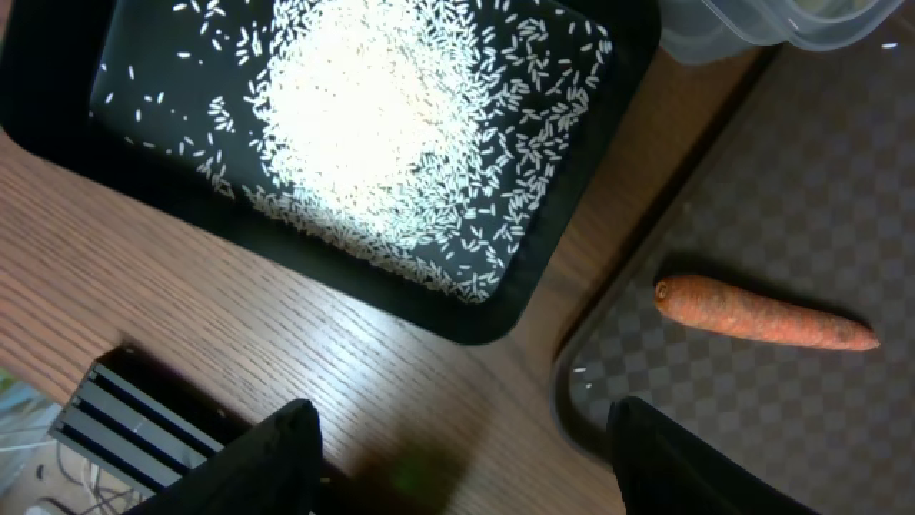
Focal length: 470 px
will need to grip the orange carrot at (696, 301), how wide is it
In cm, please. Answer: 2.3 cm
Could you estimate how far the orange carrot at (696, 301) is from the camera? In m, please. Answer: 0.239 m
